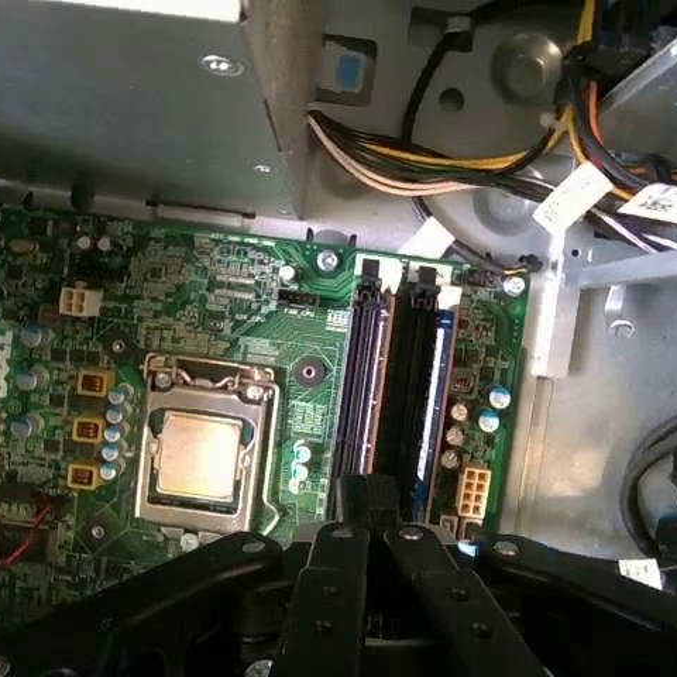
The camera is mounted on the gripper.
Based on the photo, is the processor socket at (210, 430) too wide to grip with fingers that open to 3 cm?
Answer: yep
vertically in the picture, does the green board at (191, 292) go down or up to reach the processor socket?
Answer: down
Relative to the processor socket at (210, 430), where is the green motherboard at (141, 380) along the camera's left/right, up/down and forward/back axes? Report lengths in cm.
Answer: left by 2.8 cm / up by 1.9 cm / forward by 0.3 cm
